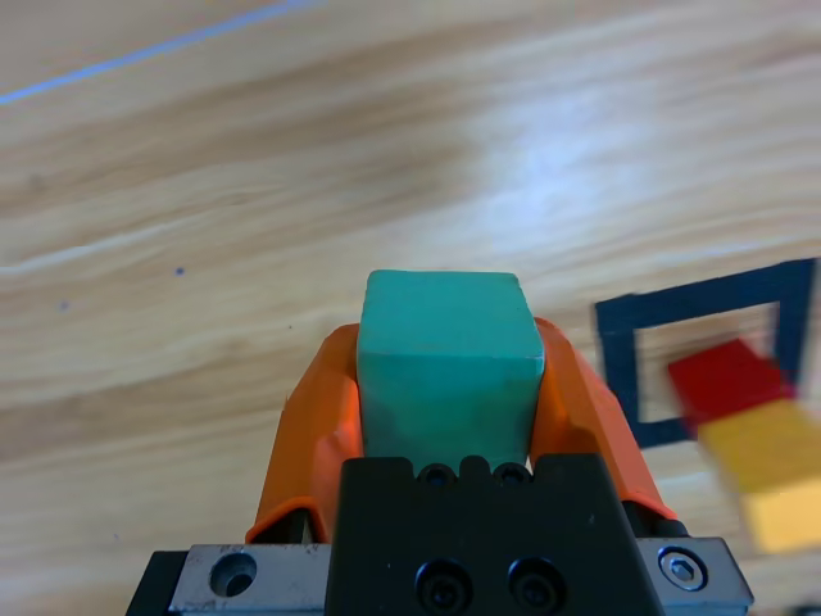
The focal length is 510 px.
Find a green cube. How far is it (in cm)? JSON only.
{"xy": [449, 349], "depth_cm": 11.0}
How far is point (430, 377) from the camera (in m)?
0.112
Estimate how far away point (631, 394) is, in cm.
26.8
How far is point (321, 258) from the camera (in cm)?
23.5
